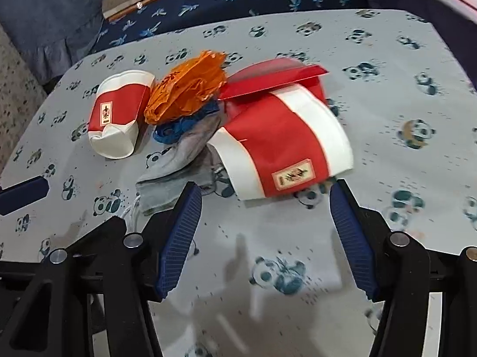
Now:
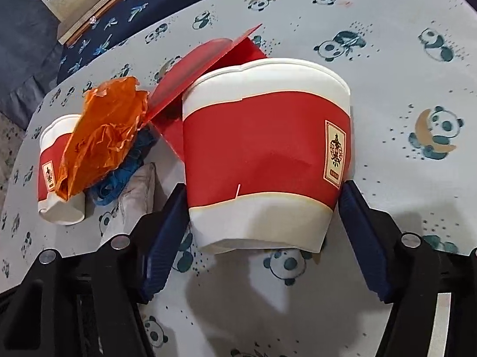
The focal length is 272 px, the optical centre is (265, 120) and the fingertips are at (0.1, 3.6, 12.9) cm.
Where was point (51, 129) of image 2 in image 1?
[119, 77]
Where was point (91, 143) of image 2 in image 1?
[188, 87]
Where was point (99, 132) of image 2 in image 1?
[196, 82]
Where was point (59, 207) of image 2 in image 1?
[116, 137]
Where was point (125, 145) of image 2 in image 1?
[206, 99]
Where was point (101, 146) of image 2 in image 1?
[191, 92]
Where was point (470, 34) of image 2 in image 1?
[452, 81]
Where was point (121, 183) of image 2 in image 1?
[182, 130]
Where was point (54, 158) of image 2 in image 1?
[117, 100]
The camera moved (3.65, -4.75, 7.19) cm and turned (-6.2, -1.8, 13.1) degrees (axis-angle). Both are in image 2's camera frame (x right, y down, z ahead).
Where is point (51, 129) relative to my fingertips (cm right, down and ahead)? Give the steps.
In image 1: (119, 77)
Lens distortion: too large to triangulate
Depth by eye ~ 20.0 cm
Right of the camera ~ -20.4 cm
Down from the camera ~ 0.9 cm
Offset = (right, down, depth) - fingertips = (-20.4, 0.9, 20.0) - (0.1, 3.6, 12.9) = (-20.5, -2.7, 7.1) cm
If I closed now, would that point be between the fingertips? no
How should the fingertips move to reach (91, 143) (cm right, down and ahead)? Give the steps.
In image 1: (188, 87)
Lens distortion: too large to triangulate
Depth by eye ~ 12.6 cm
Right of the camera ~ -9.5 cm
Down from the camera ~ 1.2 cm
Offset = (right, down, depth) - fingertips = (-9.5, 1.2, 12.6) - (0.1, 3.6, 12.9) = (-9.6, -2.4, -0.3) cm
If I closed now, would that point be between the fingertips? no
